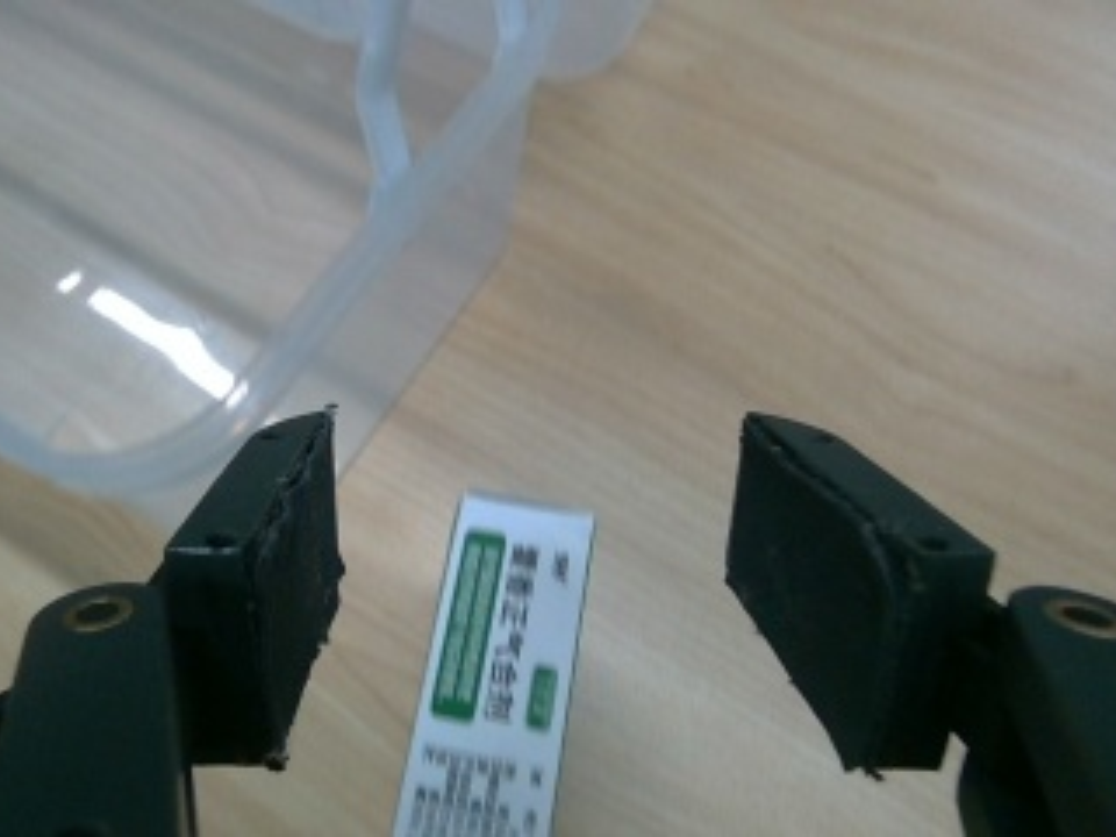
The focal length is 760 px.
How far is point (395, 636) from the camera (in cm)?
23.3
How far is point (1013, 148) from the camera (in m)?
0.318
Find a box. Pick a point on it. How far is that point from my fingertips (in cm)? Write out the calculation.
Where the fingertips would meet: at (529, 462), depth ≈ 11.2 cm
Box: at (479, 789), depth ≈ 13.1 cm
Ahead = object depth - fingertip depth = 13.1 - 11.2 = 1.9 cm
Right of the fingertips ≈ -0.7 cm
Down from the fingertips ≈ 5.8 cm
Total distance = √(ahead² + right² + down²) = √(1.9² + (-0.7)² + 5.8²) = 6.1 cm
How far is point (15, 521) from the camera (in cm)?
24.4
